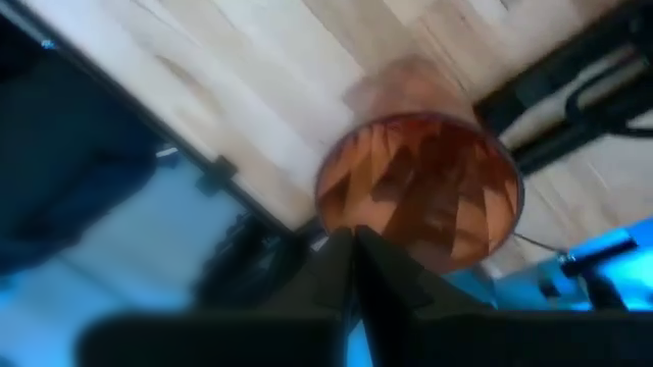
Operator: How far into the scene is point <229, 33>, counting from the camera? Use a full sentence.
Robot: The camera depth at point <229, 33> is 277 millimeters.
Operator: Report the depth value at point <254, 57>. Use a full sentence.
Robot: The camera sees point <254, 57> at a depth of 283 millimeters.
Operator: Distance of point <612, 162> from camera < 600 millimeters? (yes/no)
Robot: Yes
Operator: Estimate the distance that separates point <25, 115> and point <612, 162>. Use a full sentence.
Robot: A straight line from point <25, 115> to point <612, 162> would be 569 millimeters long.
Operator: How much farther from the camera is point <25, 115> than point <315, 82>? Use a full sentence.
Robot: The difference in camera distance, point <25, 115> minus point <315, 82>, is 69 millimeters.
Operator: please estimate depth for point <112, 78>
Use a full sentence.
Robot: As far as I can tell, point <112, 78> is 323 millimeters from the camera.
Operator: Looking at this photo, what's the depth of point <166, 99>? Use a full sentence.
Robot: The z-distance from the camera to point <166, 99> is 323 millimeters.
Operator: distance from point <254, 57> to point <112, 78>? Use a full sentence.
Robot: The 3D distance between point <254, 57> and point <112, 78> comes to 153 millimeters.
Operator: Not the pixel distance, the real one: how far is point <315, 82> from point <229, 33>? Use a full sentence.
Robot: The estimated distance from point <229, 33> to point <315, 82> is 81 millimeters.
